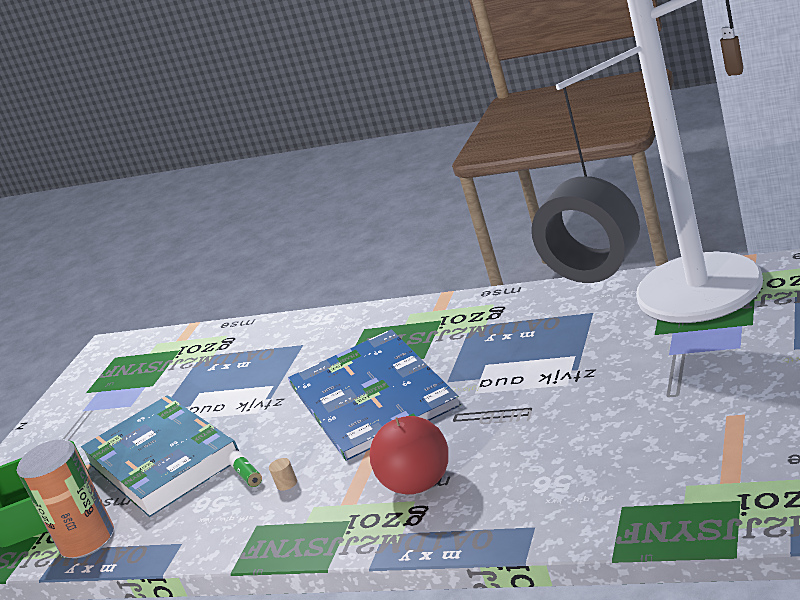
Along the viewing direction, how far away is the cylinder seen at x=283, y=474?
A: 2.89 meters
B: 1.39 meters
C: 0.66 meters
B
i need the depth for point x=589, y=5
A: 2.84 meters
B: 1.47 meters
A
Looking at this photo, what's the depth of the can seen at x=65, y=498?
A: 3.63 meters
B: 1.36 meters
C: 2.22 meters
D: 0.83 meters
B
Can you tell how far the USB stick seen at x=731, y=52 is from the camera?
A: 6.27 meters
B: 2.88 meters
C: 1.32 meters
C
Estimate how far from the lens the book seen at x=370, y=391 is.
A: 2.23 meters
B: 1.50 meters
B
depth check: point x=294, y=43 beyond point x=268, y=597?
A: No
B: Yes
B
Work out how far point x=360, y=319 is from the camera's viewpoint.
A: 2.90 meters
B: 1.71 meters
B
